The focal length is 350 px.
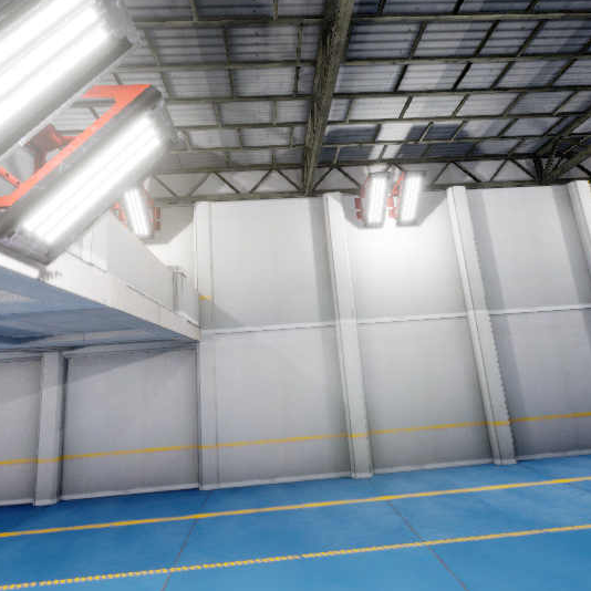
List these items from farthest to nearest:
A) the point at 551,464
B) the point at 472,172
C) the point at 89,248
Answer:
1. the point at 472,172
2. the point at 551,464
3. the point at 89,248

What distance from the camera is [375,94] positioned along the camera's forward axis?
847cm

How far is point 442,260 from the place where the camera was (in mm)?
10783

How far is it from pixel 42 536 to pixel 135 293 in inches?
228

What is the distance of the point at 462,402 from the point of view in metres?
9.96

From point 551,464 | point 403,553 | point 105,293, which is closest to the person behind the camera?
point 105,293

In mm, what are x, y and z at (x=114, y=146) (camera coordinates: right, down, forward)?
(-1410, -1159, 2717)

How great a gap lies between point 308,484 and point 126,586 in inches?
190

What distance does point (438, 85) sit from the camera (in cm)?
848

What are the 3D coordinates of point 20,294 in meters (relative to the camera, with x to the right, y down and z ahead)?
(-2.69, -0.01, 3.39)

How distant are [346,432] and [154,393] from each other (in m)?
5.34

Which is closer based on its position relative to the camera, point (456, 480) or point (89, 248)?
point (89, 248)

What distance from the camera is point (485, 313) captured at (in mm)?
10287

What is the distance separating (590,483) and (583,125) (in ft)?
31.6

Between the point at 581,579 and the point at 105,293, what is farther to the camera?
the point at 581,579

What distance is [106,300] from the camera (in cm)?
420

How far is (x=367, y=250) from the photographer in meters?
10.7

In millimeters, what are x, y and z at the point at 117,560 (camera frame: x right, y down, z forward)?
(-2952, 4391, 5797)

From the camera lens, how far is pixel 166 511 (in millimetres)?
7762

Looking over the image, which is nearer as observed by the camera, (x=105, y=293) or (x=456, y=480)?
(x=105, y=293)

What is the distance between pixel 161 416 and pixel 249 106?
8.33m

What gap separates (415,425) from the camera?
9.75 meters

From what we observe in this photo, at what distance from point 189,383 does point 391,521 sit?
5936mm
